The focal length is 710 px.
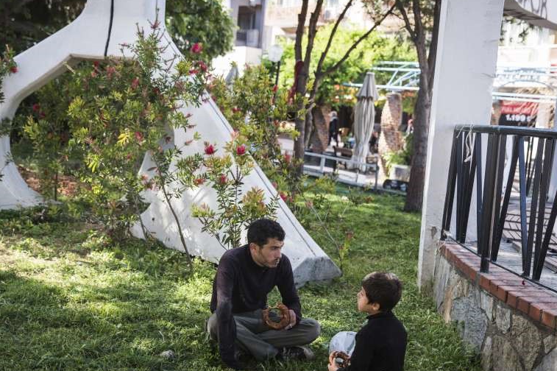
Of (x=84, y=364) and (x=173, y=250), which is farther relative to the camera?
(x=173, y=250)

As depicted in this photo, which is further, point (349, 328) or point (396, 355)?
point (349, 328)

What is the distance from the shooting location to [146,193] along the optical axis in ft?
27.0

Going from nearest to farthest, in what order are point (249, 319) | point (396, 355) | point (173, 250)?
point (396, 355), point (249, 319), point (173, 250)

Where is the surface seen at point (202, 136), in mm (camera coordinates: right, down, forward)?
(-788, -508, 7356)

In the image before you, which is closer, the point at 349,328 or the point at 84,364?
the point at 84,364

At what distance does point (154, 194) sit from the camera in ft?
25.5

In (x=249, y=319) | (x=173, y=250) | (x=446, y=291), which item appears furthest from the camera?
(x=173, y=250)

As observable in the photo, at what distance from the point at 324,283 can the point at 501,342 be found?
99.3 inches

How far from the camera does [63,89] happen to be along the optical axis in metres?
9.22

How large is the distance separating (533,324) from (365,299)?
3.22 ft

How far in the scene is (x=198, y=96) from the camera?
726 centimetres

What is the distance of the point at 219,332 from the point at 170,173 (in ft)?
9.98

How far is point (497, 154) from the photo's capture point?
4.86 m

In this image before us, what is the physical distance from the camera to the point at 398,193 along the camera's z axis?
1512 cm

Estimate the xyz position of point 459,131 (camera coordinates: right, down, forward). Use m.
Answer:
(1.50, -0.45, 5.84)

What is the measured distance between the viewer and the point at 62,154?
8.20 metres

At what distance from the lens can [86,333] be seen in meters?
4.74

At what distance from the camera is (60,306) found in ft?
17.4

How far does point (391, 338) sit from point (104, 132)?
4.37 metres

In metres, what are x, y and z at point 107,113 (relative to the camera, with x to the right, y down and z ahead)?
(-1.67, -0.70, 6.91)

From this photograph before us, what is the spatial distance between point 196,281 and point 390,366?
289 centimetres

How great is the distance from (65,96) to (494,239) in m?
6.58
